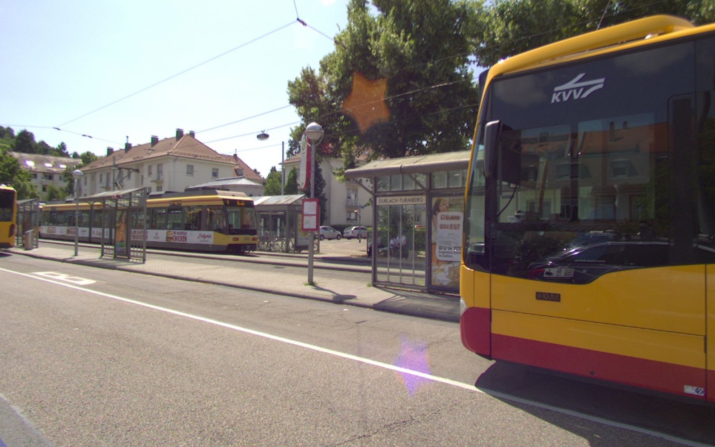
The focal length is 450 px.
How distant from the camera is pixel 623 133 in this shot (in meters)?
3.47

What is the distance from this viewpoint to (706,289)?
3.09m

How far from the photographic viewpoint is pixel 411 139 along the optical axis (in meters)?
20.7

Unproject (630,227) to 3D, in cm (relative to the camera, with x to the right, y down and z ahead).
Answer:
(208, 3, 352)

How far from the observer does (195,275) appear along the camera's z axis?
11.7 metres

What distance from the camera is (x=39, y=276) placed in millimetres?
11823

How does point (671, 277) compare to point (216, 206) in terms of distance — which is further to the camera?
point (216, 206)

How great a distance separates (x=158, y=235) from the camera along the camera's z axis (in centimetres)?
2482

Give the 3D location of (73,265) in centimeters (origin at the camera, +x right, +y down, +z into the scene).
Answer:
(-1020, 147, 1555)

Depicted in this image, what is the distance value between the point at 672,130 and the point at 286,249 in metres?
21.6

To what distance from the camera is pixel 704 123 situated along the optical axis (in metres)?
3.13

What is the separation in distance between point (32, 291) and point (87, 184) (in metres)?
75.9

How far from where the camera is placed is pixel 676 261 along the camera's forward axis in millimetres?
3200

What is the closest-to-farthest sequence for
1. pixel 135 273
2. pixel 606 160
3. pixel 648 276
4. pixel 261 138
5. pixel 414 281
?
pixel 648 276
pixel 606 160
pixel 414 281
pixel 135 273
pixel 261 138

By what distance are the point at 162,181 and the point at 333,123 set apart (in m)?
42.5

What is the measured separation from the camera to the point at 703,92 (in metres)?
3.12

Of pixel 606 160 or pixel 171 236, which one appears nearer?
pixel 606 160

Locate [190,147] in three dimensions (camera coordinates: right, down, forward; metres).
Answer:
(-23.73, -10.46, 61.94)

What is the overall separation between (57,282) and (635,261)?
11.7 metres

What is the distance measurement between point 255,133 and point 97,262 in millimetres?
7565

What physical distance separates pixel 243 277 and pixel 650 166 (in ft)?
31.4

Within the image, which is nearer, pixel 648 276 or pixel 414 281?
pixel 648 276

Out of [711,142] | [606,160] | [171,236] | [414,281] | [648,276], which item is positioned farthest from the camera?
[171,236]
